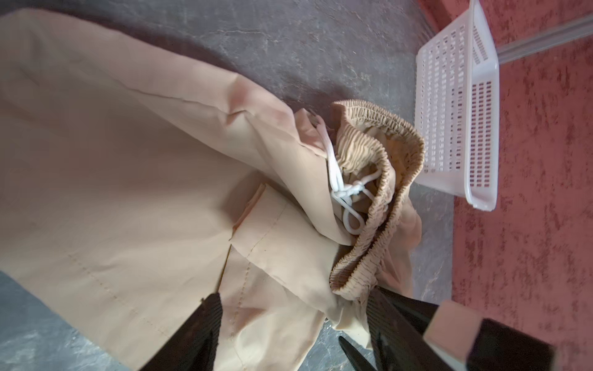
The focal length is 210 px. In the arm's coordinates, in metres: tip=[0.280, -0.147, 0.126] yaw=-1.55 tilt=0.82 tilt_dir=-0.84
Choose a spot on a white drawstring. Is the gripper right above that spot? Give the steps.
White drawstring: at (342, 191)
Going straight down, the gripper lands at: (209, 249)
Error right in the picture ≈ 0.093 m
Error up in the picture ≈ 0.048 m
Picture right, in the arm's axes = (cos(yaw), sin(yaw)) = (cos(-1.55), sin(-1.55)) = (0.021, -1.000)
Picture up, in the arm's axes = (-sin(yaw), cos(yaw)) = (1.000, 0.021)
Move = error right × picture right + error up × picture up = 0.093 × (0.021, -1.000) + 0.048 × (1.000, 0.021) = (0.050, -0.092) m
New position = tip + move = (0.280, -0.147) + (0.050, -0.092) = (0.330, -0.239) m
Length of the move = √(0.050² + (-0.092)²) = 0.105 m
Lined up (within 0.02 m)? 0.105 ≥ 0.02, so no
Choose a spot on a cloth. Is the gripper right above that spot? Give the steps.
Cloth: at (145, 142)
Going straight down, the gripper lands at: (209, 249)
Error right in the picture ≈ -0.047 m
Error up in the picture ≈ 0.082 m
Picture right, in the arm's axes = (cos(yaw), sin(yaw)) = (cos(-1.55), sin(-1.55)) = (0.021, -1.000)
Picture up, in the arm's axes = (-sin(yaw), cos(yaw)) = (1.000, 0.021)
Move = error right × picture right + error up × picture up = -0.047 × (0.021, -1.000) + 0.082 × (1.000, 0.021) = (0.081, 0.049) m
New position = tip + move = (0.280, -0.147) + (0.081, 0.049) = (0.361, -0.098) m
Length of the move = √(0.081² + 0.049²) = 0.095 m
Lined up (within 0.02 m)? 0.095 ≥ 0.02, so no
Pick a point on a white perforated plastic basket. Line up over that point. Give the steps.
White perforated plastic basket: at (458, 98)
Going straight down, the gripper lands at: (209, 249)
Error right in the picture ≈ 0.391 m
Error up in the picture ≈ 0.198 m
Picture right, in the arm's axes = (cos(yaw), sin(yaw)) = (cos(-1.55), sin(-1.55)) = (0.021, -1.000)
Picture up, in the arm's axes = (-sin(yaw), cos(yaw)) = (1.000, 0.021)
Move = error right × picture right + error up × picture up = 0.391 × (0.021, -1.000) + 0.198 × (1.000, 0.021) = (0.206, -0.387) m
New position = tip + move = (0.280, -0.147) + (0.206, -0.387) = (0.486, -0.534) m
Length of the move = √(0.206² + (-0.387)²) = 0.438 m
Lined up before moving (within 0.02 m)? 0.438 ≥ 0.02, so no
